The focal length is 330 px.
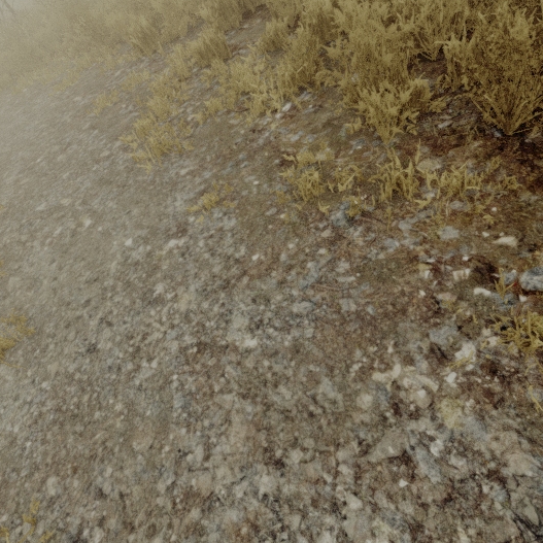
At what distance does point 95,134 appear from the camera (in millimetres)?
4317

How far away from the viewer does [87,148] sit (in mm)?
4145

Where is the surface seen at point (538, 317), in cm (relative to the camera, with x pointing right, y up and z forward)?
(102, -18, 126)

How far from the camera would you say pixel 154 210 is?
2.82 meters

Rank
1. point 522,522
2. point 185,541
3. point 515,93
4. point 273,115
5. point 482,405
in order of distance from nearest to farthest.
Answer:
point 522,522 → point 482,405 → point 185,541 → point 515,93 → point 273,115

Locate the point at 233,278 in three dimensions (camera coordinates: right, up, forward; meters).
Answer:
(-0.24, -0.04, 2.07)

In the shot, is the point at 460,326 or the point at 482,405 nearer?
the point at 482,405

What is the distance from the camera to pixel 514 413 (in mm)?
1210

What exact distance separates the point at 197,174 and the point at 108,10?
728cm

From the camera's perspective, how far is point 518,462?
1.13m

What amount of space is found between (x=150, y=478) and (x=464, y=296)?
1692 mm

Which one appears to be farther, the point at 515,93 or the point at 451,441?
the point at 515,93

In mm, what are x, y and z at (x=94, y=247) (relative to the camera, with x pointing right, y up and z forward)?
(-1530, 205, 2843)

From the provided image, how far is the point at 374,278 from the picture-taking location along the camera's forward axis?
1713 mm

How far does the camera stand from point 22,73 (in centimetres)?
859

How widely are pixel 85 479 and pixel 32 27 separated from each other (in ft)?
40.9

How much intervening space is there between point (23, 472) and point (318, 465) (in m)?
1.70

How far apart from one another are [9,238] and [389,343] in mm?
3994

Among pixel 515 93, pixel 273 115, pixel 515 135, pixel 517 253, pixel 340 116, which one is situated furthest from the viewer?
pixel 273 115

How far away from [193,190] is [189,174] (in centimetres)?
25

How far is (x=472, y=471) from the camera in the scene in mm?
1165

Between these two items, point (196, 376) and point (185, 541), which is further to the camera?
point (196, 376)

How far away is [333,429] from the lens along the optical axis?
1.40m
